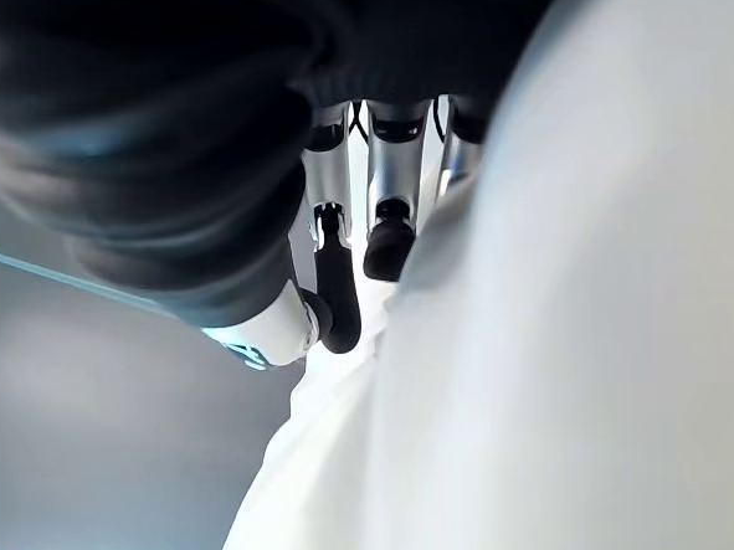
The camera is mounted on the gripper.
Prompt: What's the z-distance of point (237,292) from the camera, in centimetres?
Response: 8.0 centimetres.

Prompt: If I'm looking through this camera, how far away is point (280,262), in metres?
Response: 0.082 metres.

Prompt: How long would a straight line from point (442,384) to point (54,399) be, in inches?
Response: 37.2 inches.

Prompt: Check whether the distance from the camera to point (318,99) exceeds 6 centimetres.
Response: Yep.

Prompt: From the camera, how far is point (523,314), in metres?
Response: 0.072 metres.

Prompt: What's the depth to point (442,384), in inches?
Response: 3.4 inches.

